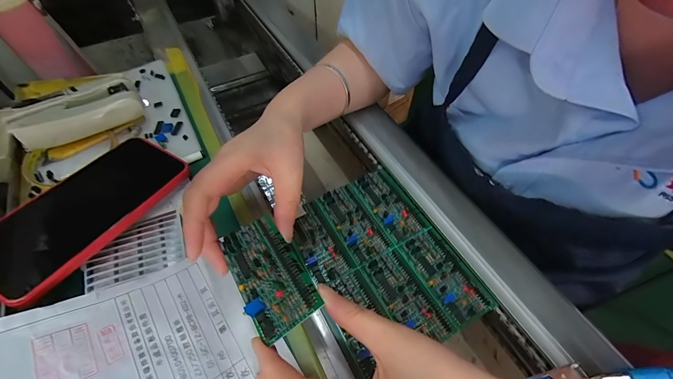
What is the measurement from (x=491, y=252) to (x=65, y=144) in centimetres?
42.9

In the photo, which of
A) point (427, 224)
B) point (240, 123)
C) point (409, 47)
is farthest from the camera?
point (240, 123)

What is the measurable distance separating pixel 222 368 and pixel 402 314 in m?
0.140

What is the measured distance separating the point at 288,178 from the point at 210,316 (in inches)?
4.81

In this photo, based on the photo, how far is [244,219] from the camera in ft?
0.979

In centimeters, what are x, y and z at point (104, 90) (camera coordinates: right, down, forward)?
(-24.7, -10.6, 34.1)

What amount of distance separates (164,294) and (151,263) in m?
0.033

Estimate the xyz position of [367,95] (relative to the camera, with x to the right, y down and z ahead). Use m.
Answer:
(0.035, -0.105, 0.358)

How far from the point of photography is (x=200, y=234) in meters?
0.193

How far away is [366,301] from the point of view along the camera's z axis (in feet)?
0.864

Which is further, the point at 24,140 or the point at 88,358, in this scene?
the point at 24,140

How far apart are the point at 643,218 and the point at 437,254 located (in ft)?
0.461

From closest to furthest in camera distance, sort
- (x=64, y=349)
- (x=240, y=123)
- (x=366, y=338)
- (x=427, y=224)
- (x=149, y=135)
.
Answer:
1. (x=366, y=338)
2. (x=64, y=349)
3. (x=427, y=224)
4. (x=149, y=135)
5. (x=240, y=123)

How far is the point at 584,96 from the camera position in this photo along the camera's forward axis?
0.164m

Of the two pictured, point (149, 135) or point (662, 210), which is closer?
point (662, 210)

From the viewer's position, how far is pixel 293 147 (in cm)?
24.7

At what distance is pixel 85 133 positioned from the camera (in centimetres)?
32.6

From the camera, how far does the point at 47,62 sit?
0.472 m

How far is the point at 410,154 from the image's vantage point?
0.345 metres

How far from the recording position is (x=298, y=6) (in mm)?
754

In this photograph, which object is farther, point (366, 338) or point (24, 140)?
point (24, 140)

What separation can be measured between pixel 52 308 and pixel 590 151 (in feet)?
1.148

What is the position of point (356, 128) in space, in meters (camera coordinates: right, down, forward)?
(0.023, -0.072, 0.380)
